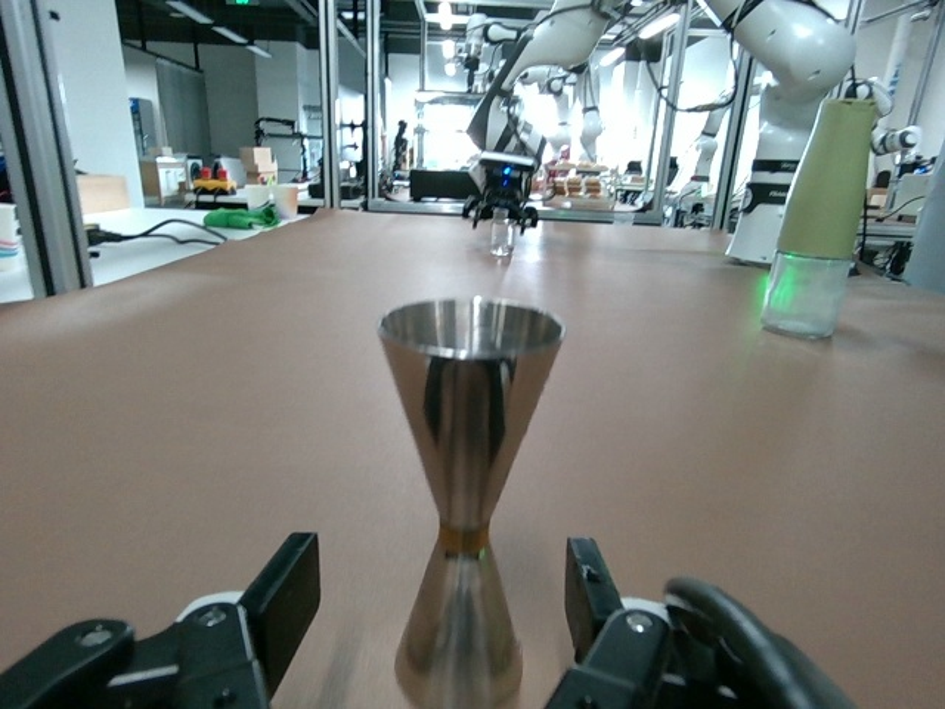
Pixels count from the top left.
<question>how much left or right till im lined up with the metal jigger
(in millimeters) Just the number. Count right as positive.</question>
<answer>+9</answer>
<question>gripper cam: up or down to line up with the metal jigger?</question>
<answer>up</answer>
